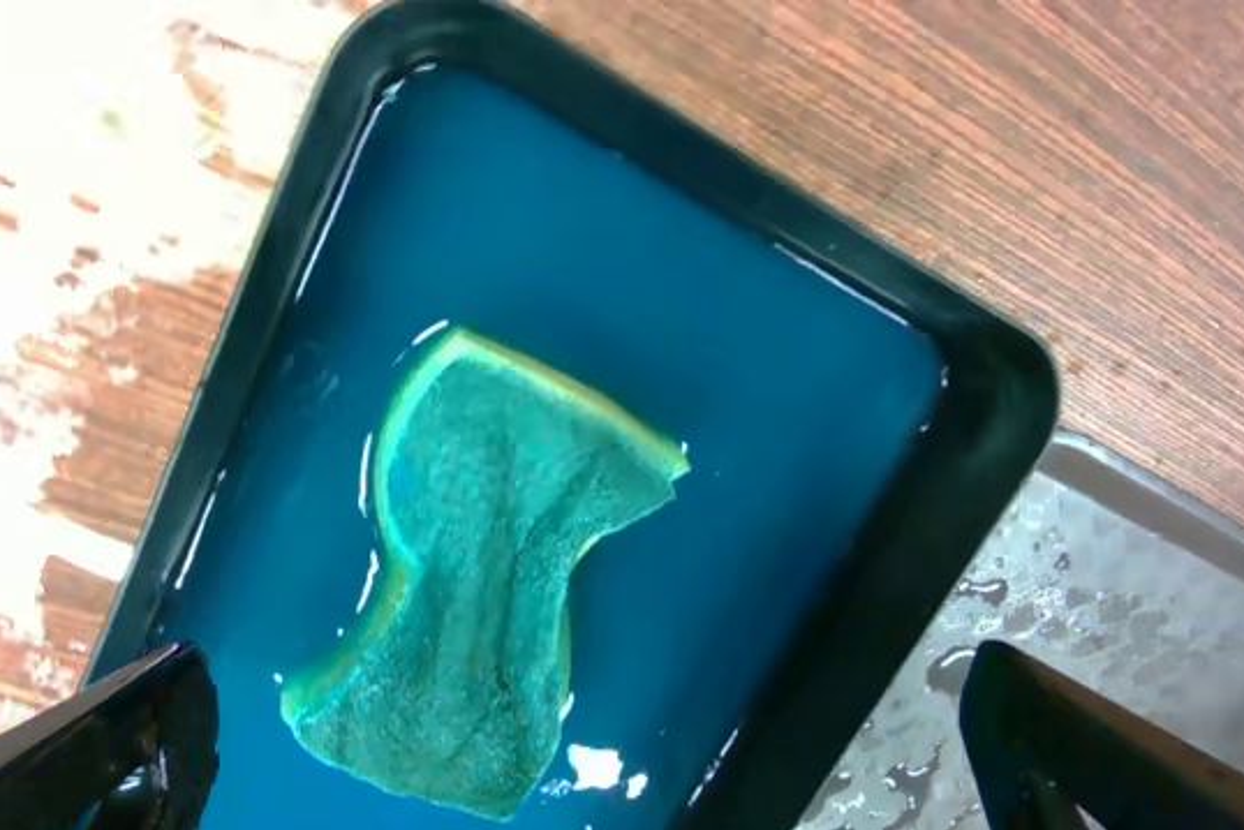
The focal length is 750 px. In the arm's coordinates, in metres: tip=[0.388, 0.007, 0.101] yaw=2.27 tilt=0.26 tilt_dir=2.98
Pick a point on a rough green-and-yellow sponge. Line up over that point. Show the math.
Rough green-and-yellow sponge: pixel (521, 470)
Where the gripper would land: (516, 469)
Gap right in the picture ≈ 0.001 m
Gap up in the picture ≈ 0.000 m
Picture right, in the arm's axes = (cos(yaw), sin(yaw)) = (cos(2.27), sin(2.27)) = (-0.644, 0.765)
Picture up, in the arm's axes = (-sin(yaw), cos(yaw)) = (-0.765, -0.644)
Move = gap right × picture right + gap up × picture up = 0.001 × (-0.644, 0.765) + 0.000 × (-0.765, -0.644) = (-0.001, 0.001) m
New position = tip + move = (0.388, 0.007) + (-0.001, 0.001) = (0.387, 0.008) m
Length of the move = √((-0.001)² + 0.001²) = 0.001 m
Lined up already (within 0.02 m)? 0.001 < 0.02, so yes
